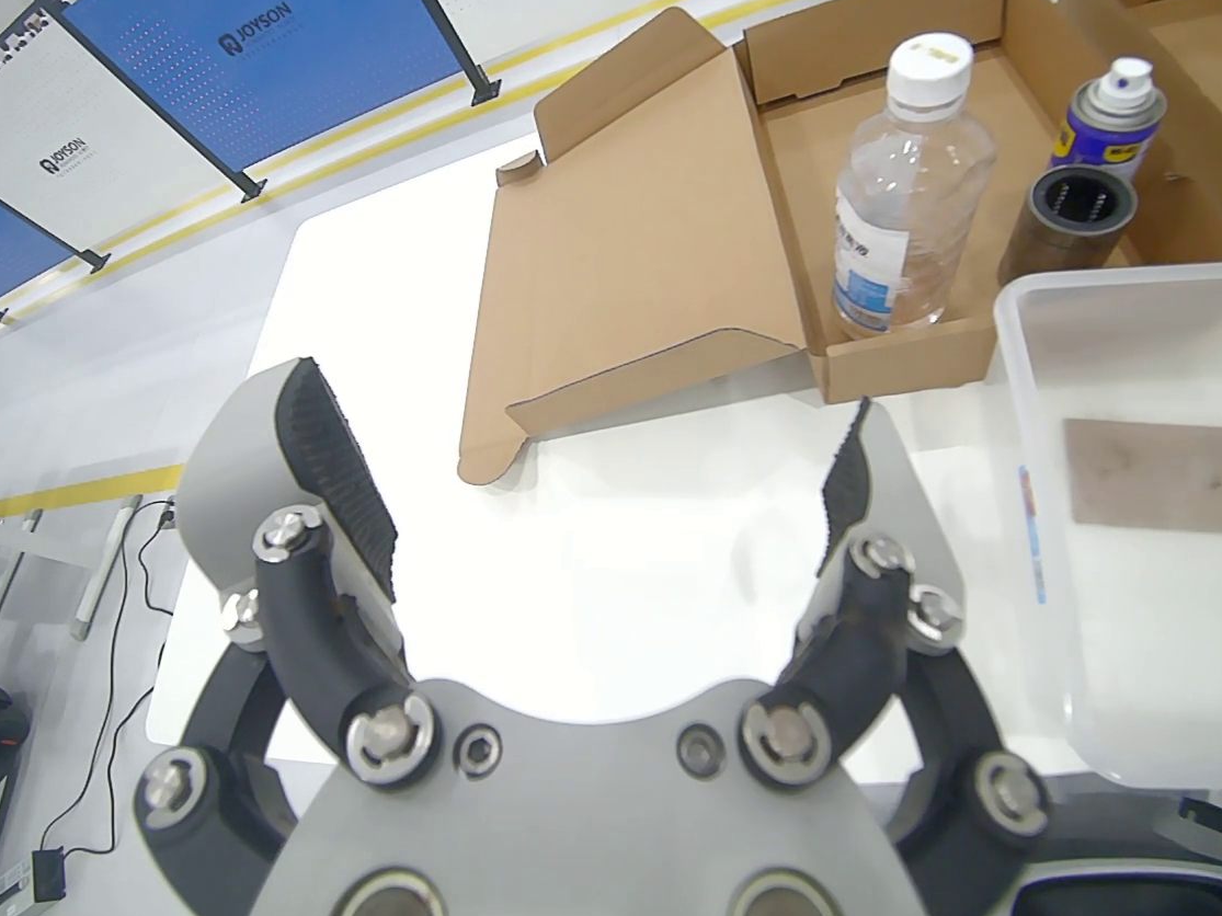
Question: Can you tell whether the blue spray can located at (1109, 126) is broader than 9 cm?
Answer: No.

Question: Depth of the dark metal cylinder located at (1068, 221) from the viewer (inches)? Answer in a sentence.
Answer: The distance between the lens and the dark metal cylinder located at (1068, 221) is 10.3 in.

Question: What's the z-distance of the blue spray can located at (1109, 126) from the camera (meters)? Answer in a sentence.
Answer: From the lens, the blue spray can located at (1109, 126) is about 0.252 m away.

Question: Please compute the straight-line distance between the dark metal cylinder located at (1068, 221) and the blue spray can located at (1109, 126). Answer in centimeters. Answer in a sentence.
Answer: Measured point to point, the dark metal cylinder located at (1068, 221) and the blue spray can located at (1109, 126) are 5.3 cm apart.

